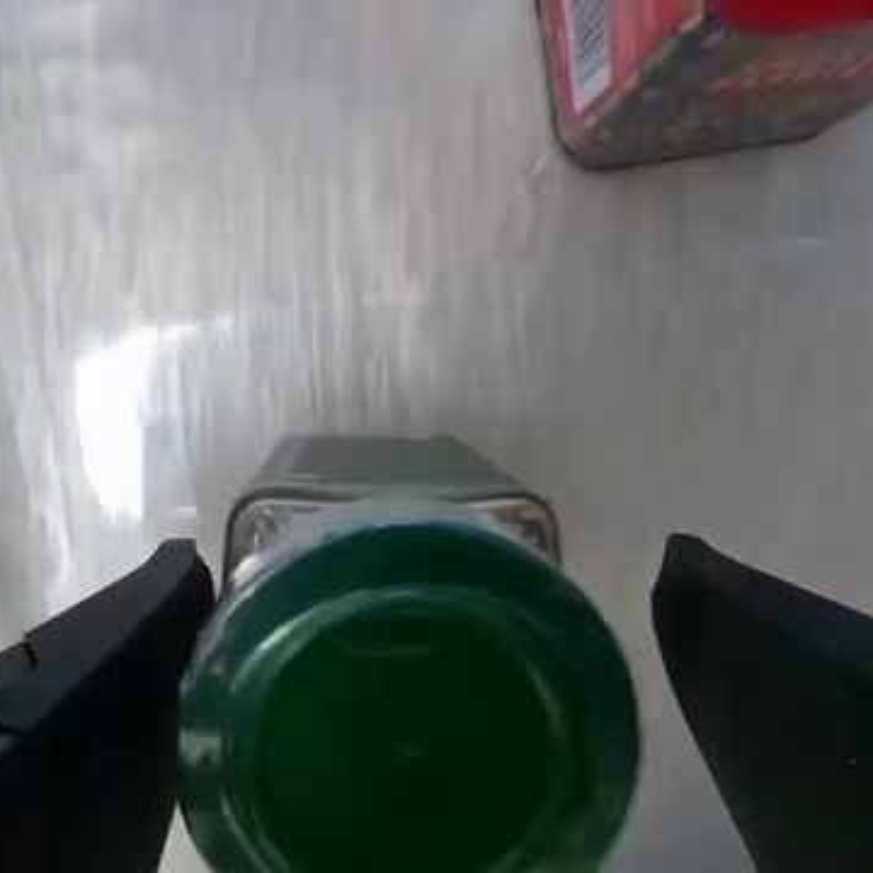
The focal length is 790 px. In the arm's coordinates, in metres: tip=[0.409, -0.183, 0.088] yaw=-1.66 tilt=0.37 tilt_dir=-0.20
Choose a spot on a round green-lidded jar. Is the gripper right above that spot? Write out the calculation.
Round green-lidded jar: pixel (408, 704)
Where the gripper would land: (430, 580)
Error right in the image ≈ -0.008 m
Error up in the image ≈ -0.003 m
Image right, in the arm's axes = (cos(yaw), sin(yaw)) = (cos(-1.66), sin(-1.66)) = (-0.089, -0.996)
Image up, in the arm's axes = (-sin(yaw), cos(yaw)) = (0.996, -0.089)
Move = error right × image right + error up × image up = -0.008 × (-0.089, -0.996) + (-0.003) × (0.996, -0.089) = (-0.002, 0.008) m
Goal = tip + move = (0.409, -0.183) + (-0.002, 0.008) = (0.407, -0.175) m
Length of the move = √((-0.002)² + 0.008²) = 0.008 m
Lined up (within 0.02 m)? 0.008 < 0.02, so yes
